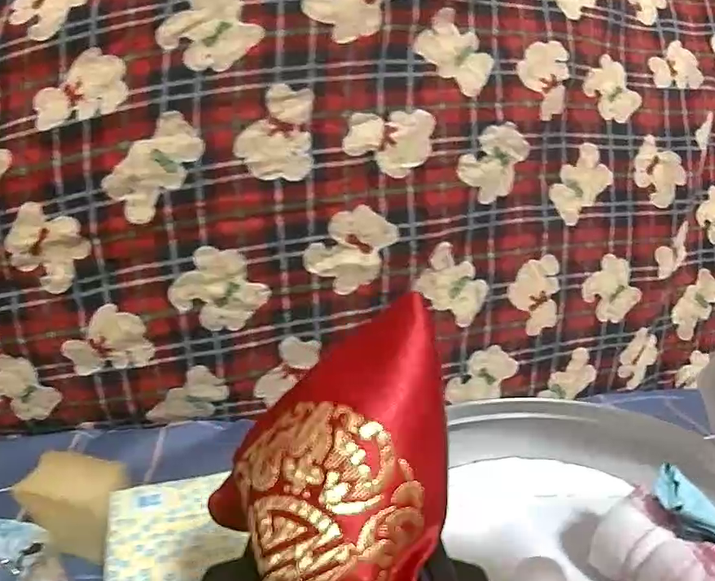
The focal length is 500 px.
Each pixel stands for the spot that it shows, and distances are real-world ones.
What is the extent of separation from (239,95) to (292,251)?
0.13 metres

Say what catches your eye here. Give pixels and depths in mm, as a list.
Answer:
- red pouch [349,483]: 83 mm

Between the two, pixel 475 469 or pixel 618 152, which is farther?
pixel 618 152

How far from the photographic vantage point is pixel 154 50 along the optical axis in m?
0.33

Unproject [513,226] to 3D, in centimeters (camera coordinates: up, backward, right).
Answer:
(6.4, -45.1, 14.5)

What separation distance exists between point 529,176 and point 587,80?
0.422 ft

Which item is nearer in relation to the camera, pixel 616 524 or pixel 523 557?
pixel 616 524

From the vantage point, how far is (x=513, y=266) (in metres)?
0.46

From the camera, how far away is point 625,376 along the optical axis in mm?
510

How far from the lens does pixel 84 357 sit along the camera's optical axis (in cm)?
36.9

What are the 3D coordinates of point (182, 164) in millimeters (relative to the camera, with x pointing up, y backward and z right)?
(100, -354, -130)

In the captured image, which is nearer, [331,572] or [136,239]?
[331,572]

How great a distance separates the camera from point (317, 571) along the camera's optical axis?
76 mm

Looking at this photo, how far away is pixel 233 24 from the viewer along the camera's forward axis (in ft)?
1.11

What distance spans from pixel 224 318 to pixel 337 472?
0.33m

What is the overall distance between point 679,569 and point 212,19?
0.46 meters

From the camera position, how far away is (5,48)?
0.29 m

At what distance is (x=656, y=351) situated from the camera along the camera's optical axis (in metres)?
0.52
